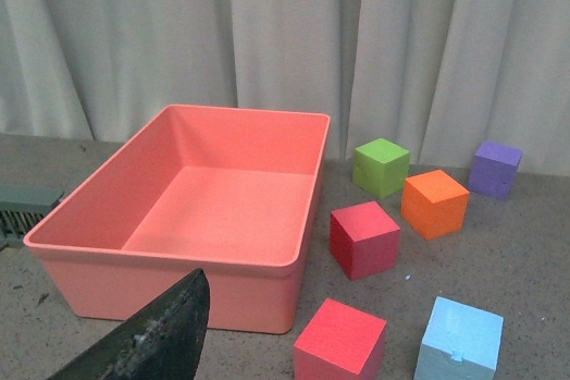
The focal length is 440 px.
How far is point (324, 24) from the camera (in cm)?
63.6
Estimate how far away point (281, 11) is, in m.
0.632
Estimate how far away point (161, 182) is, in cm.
61.6
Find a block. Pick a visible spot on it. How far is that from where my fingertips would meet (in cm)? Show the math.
Where the fingertips would meet: at (391, 285), depth ~ 10.2 cm
Block: at (339, 347), depth ~ 34.9 cm
Forward = object depth - fingertip depth = 34.9 - 10.2 = 24.7 cm
Right of the fingertips ~ -1.6 cm
Down from the fingertips ~ 9.5 cm
Total distance = sqrt(forward**2 + right**2 + down**2) = sqrt(24.7**2 + (-1.6)**2 + 9.5**2) = 26.5 cm
